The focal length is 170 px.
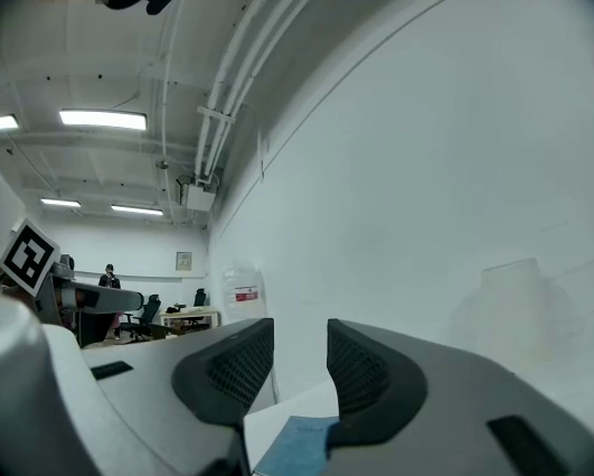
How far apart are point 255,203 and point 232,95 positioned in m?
1.05

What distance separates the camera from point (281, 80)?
1.51 m

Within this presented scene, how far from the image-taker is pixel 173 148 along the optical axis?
2450 millimetres

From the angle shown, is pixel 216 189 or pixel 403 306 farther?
pixel 216 189

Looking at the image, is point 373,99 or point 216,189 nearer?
point 373,99

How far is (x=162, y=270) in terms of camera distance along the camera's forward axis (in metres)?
4.05

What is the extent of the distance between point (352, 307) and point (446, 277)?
34.0cm

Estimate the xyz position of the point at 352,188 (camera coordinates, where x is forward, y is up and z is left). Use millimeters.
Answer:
(636, 196, -222)

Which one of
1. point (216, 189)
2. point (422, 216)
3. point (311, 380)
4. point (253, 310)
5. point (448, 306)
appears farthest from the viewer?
point (216, 189)

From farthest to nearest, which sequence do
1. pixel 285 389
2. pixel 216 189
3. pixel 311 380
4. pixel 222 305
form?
pixel 216 189 > pixel 222 305 > pixel 285 389 > pixel 311 380

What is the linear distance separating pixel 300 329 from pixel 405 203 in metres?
0.77

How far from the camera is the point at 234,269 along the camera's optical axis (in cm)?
123.6

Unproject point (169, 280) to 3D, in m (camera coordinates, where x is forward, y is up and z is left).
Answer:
(4.115, -1.224, 3.624)

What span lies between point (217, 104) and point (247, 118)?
0.85 m

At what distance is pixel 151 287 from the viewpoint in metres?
3.76

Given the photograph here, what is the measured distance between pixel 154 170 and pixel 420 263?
4405 millimetres

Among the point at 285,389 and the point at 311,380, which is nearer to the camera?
the point at 311,380

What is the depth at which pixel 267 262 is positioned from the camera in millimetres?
1225

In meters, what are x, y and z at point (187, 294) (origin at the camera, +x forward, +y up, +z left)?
(4.304, -1.626, 3.165)

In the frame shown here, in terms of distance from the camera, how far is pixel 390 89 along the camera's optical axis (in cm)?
47.3

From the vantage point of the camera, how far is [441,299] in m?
0.35

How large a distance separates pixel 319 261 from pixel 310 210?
270mm

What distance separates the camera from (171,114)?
1.92 metres
